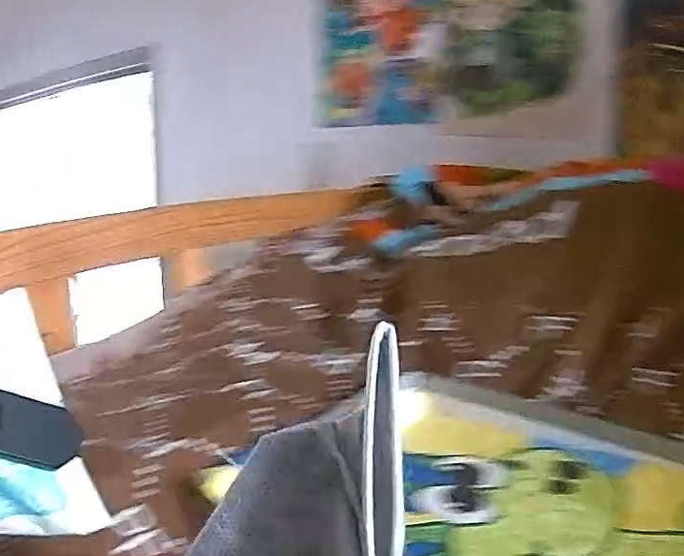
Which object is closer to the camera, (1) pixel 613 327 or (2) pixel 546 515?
(2) pixel 546 515

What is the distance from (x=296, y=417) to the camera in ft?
1.710

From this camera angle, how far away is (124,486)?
15.95 inches

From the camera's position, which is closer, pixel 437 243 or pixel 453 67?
pixel 437 243

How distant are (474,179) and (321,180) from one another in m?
0.390

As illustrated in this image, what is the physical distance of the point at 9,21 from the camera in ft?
6.445

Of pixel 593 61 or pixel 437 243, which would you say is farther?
pixel 593 61

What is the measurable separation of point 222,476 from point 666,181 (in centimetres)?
57.5

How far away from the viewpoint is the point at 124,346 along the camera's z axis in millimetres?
687

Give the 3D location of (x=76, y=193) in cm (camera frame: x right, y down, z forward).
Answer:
(-72.8, -25.3, 189.0)

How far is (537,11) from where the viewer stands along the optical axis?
113.9 centimetres

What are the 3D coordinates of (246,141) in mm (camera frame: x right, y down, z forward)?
(-201, -293, 1506)

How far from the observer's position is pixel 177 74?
1.593 metres

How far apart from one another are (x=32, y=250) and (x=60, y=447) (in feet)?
1.702

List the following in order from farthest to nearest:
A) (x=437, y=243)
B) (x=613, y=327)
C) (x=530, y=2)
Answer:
(x=530, y=2) → (x=437, y=243) → (x=613, y=327)

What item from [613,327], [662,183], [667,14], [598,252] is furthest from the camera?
[667,14]

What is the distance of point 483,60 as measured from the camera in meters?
1.203

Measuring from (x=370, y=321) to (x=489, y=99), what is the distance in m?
0.658

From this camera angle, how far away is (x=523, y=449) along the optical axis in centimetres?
53.1

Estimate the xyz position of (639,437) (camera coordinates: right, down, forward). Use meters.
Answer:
(0.223, 0.113, 0.496)

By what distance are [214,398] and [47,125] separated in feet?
5.548

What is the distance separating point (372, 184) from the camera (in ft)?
4.000

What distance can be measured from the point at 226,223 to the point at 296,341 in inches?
12.29
